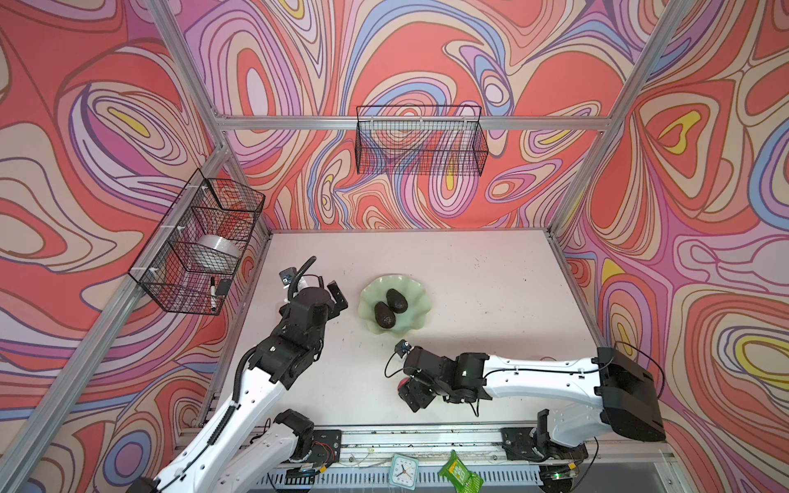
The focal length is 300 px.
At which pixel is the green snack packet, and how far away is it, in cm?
(453, 466), 71.1 cm
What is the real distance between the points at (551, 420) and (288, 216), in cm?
109.1
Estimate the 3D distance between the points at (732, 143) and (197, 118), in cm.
128.4
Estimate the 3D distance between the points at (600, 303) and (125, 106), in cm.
137.7
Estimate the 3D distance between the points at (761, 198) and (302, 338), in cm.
87.9
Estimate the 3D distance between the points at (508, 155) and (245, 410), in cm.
102.8
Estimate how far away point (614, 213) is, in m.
0.92
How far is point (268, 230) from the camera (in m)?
1.24
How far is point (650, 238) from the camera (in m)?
0.80
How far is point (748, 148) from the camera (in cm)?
57.6
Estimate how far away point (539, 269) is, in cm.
111.8
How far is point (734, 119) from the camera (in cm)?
59.8
